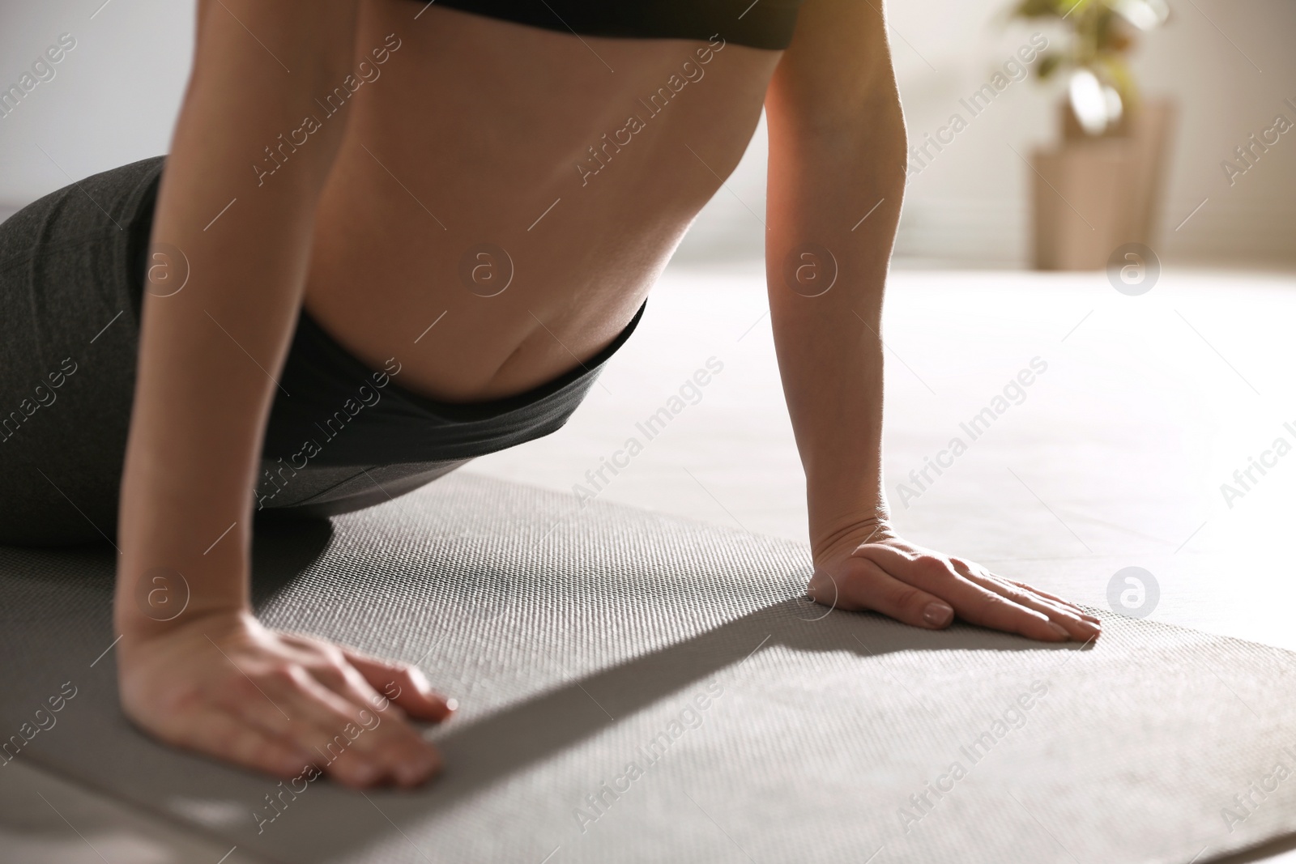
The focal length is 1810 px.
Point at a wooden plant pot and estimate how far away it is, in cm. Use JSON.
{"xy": [1099, 188], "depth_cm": 321.0}
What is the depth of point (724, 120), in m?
0.702
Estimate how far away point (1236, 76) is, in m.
3.650
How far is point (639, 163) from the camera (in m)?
0.688
